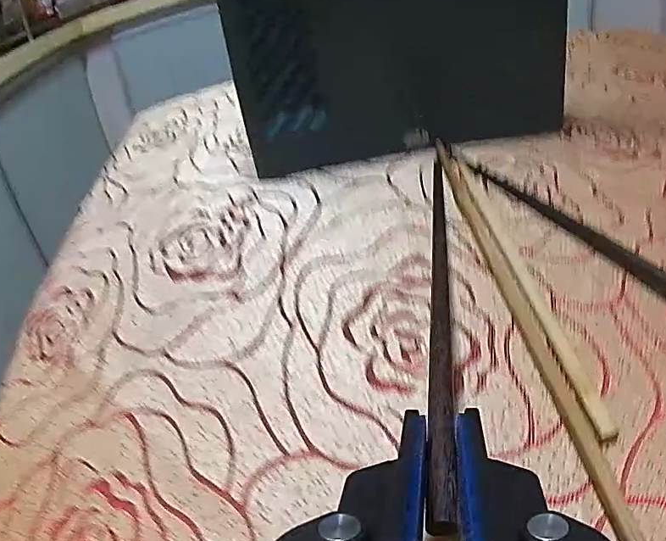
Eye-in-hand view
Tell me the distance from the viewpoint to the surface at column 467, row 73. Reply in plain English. The surface at column 467, row 73 lies at roughly 29.9 centimetres from the camera.
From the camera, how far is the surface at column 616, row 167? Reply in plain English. The surface at column 616, row 167 sits 27.8 centimetres from the camera.
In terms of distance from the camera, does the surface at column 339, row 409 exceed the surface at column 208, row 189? No
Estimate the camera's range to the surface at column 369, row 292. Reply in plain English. The photo places the surface at column 369, row 292 at a depth of 22.7 centimetres.
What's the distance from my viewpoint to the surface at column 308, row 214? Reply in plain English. The estimated depth of the surface at column 308, row 214 from the camera is 29.1 centimetres.
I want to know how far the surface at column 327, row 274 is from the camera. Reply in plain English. The camera sees the surface at column 327, row 274 at a depth of 24.3 centimetres.
